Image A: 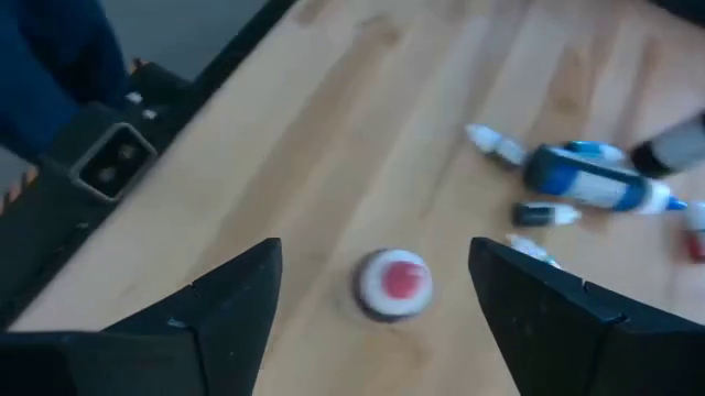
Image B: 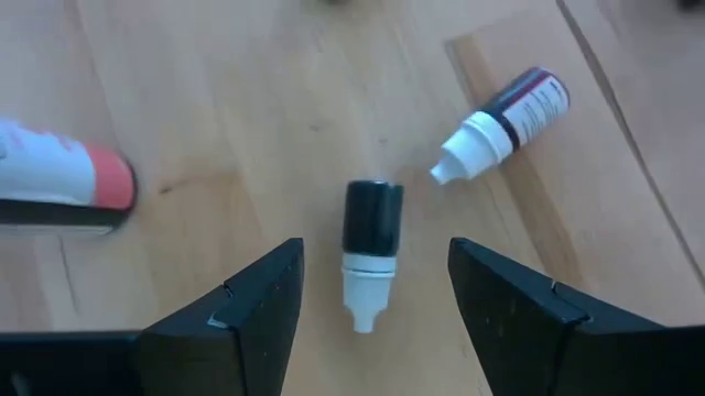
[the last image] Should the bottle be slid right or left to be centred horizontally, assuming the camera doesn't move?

Left.

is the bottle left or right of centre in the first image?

Right.

